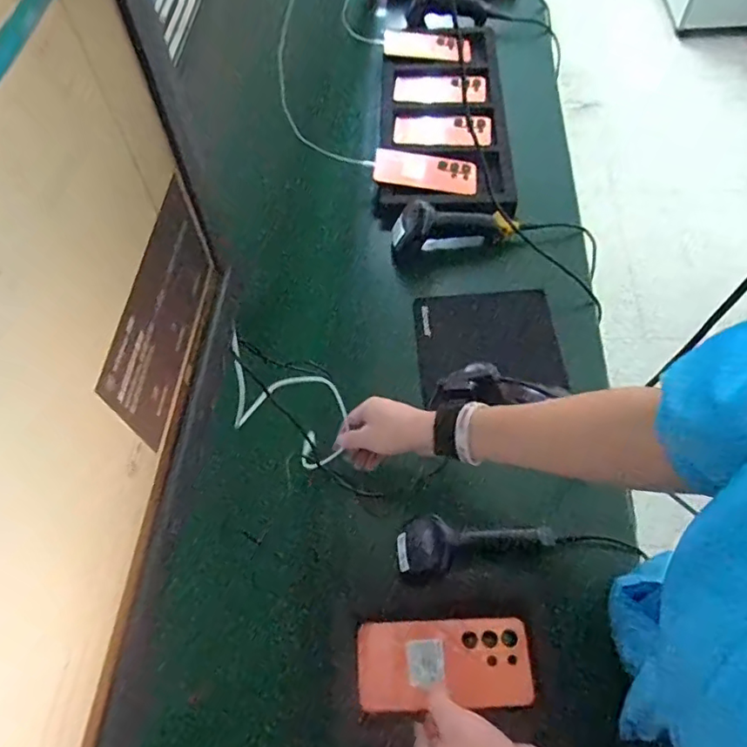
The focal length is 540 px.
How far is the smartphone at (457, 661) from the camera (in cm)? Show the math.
Edge pixels: (356, 667), (530, 661)
True size parallel to the image plane ≈ 17.2 cm
Apparent size = √((530 − 356)² + (667 − 661)²) = 174 px
Distance from the camera = focal length × true size ÷ apparent size = 540 × 17.2 ÷ 174 = 53.4 cm
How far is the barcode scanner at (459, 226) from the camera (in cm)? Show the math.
Edge pixels: (391, 256), (512, 227)
True size parallel to the image plane ≈ 19.1 cm
Apparent size = √((512 − 391)² + (256 − 227)²) = 124 px
Distance from the camera = focal length × true size ÷ apparent size = 540 × 19.1 ÷ 124 = 83.2 cm
